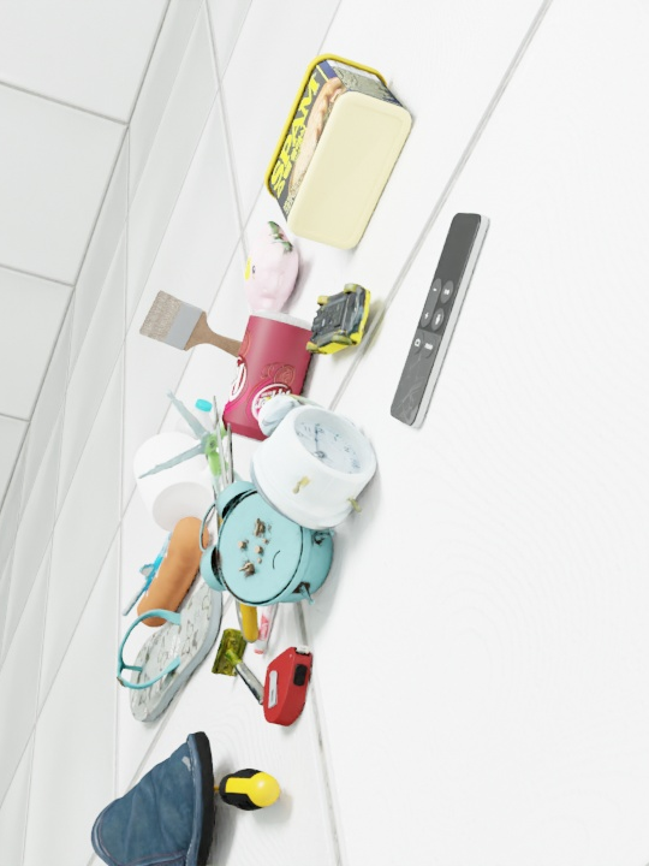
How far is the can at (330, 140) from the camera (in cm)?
94.8
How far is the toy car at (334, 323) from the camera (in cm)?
89.0
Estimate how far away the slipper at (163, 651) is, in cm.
115.0
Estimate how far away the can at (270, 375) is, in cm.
98.7
